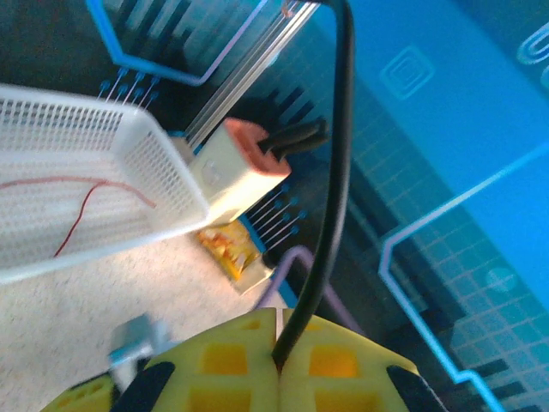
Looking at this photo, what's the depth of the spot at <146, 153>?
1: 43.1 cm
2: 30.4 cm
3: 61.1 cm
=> 3
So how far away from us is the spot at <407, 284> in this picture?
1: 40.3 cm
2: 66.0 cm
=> 2
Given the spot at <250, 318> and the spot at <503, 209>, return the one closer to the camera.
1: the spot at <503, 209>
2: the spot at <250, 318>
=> 2
